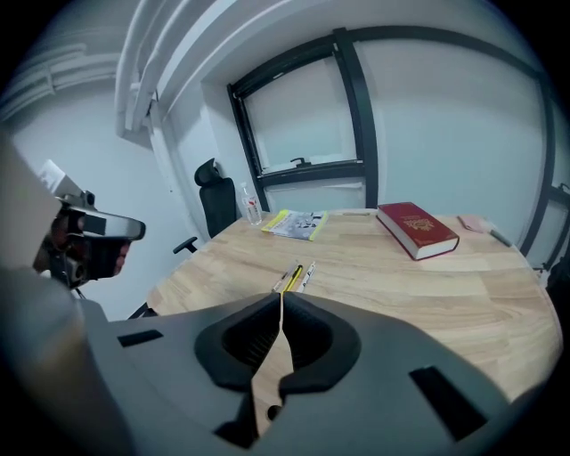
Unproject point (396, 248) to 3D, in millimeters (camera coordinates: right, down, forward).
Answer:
(344, 70, 332)

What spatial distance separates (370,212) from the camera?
0.555 meters

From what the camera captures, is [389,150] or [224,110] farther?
[224,110]

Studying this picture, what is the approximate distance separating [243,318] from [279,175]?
112.0cm

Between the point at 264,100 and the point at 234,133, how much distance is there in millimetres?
357

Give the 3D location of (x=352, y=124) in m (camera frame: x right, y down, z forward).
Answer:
(0.437, -0.637, 0.675)

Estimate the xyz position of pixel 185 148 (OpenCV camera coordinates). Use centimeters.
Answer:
(-97.0, -76.5, 105.6)

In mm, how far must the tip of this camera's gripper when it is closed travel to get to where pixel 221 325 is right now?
56

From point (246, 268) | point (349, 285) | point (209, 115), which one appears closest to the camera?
point (349, 285)

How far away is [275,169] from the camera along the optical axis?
1117mm

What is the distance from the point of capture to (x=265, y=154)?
43.11 inches

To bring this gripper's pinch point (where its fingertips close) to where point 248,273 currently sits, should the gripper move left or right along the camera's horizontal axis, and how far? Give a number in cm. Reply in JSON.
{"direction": "left", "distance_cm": 10.5}

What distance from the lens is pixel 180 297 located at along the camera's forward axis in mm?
358

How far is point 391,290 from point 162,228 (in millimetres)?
1758

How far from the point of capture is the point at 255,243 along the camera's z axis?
0.558 m

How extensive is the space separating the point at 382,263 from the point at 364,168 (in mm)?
653

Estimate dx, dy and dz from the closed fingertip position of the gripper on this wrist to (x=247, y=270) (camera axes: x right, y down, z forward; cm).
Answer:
(-11.2, 9.7, 31.5)

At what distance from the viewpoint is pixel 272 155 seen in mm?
1068

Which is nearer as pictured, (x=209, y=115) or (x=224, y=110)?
(x=209, y=115)

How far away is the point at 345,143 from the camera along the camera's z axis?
769 mm

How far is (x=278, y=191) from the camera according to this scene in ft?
3.987

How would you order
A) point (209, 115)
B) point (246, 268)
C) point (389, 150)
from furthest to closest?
1. point (209, 115)
2. point (389, 150)
3. point (246, 268)

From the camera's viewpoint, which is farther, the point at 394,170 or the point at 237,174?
the point at 237,174

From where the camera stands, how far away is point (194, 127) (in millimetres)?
867

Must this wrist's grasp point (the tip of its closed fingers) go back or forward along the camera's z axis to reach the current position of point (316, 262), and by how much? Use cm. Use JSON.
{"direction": "forward", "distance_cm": 27.7}

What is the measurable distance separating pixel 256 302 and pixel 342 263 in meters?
0.329

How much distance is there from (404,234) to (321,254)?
0.846 ft
